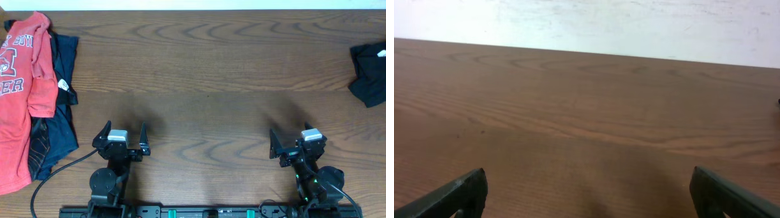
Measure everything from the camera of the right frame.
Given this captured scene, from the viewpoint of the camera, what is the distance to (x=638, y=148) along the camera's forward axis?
31.7 cm

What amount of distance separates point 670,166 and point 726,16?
16.57 inches

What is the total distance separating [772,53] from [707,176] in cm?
62.4

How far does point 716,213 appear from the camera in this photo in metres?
0.08

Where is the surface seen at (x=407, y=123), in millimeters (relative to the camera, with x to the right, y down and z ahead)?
(-318, 25, 364)

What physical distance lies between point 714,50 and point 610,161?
1.474 ft

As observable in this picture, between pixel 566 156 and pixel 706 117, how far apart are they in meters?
0.26

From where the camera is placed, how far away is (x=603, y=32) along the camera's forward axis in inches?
22.63

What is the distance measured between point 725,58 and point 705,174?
0.58 meters

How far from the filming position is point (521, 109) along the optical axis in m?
0.40

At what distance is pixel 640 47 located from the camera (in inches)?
22.79

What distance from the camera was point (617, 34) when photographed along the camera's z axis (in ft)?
1.87

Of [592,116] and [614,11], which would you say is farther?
[614,11]

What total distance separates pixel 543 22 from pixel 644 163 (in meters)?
0.49

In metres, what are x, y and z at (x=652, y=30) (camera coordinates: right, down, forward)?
(0.173, -0.208, 0.542)

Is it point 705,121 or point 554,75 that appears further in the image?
point 554,75

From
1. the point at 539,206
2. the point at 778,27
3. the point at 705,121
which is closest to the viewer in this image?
the point at 539,206

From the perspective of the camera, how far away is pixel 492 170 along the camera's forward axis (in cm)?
28.4

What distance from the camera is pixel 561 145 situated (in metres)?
0.32

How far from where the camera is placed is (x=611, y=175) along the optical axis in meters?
0.28

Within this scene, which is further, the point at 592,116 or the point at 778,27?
the point at 778,27

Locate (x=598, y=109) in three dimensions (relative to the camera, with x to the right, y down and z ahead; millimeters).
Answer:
(22, 1, 395)

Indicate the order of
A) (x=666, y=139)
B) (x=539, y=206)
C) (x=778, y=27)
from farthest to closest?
1. (x=778, y=27)
2. (x=666, y=139)
3. (x=539, y=206)
